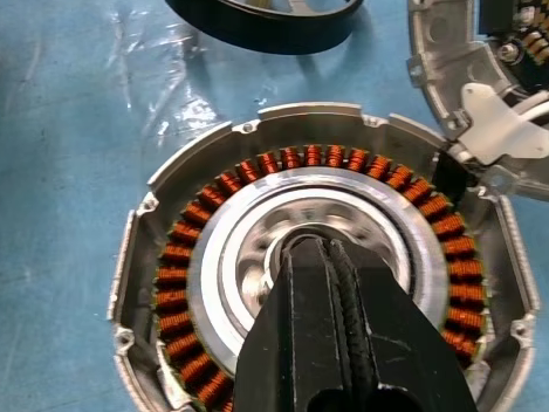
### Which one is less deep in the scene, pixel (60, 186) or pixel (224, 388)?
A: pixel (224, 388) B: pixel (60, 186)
A: pixel (224, 388)

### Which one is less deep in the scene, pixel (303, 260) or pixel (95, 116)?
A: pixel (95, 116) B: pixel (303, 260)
B: pixel (303, 260)

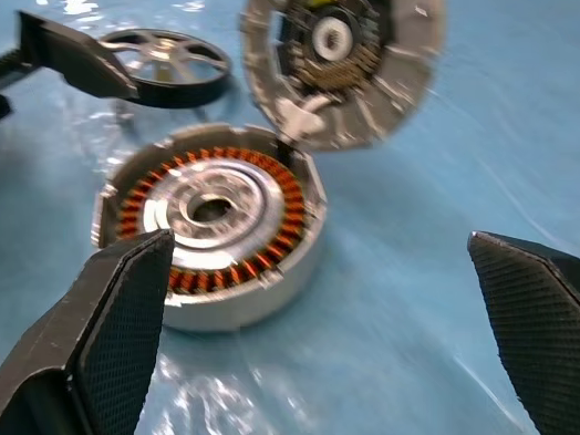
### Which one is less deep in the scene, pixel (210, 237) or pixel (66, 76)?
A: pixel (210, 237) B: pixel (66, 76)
A: pixel (210, 237)

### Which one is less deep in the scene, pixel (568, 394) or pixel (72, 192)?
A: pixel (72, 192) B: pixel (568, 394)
B: pixel (568, 394)

